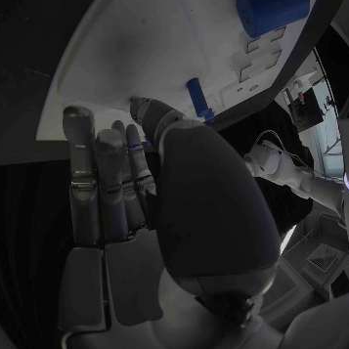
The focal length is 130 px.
What's the distance from my viewpoint to the blue peg at pixel (197, 98) (cm)? Round it. Answer in JSON.

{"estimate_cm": 14}

If I'm looking through this camera, how far away is the point at (257, 69) (cm)? Round it. Answer in JSON.

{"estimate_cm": 14}

Estimate how far from the lens the point at (258, 127) is. Answer in cm. Round it. Answer in JSON.

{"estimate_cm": 119}

Given the point at (281, 72) and the point at (216, 64), return the one closer to the camera. Answer in JSON.

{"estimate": "point at (216, 64)"}

depth of the point at (194, 7)
Answer in cm. Round it. Answer in JSON.

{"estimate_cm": 6}

From where this photo was taken, how far away is the point at (59, 116) (cm)? Round it. Answer in JSON.

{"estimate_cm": 11}

How far into the scene is the point at (210, 21), counting from the camera (cm)? Round it. Answer in JSON.

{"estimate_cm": 8}

how far the blue peg at pixel (197, 98) from the point at (194, 7)
Answer in cm. Round it. Answer in JSON.

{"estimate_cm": 8}

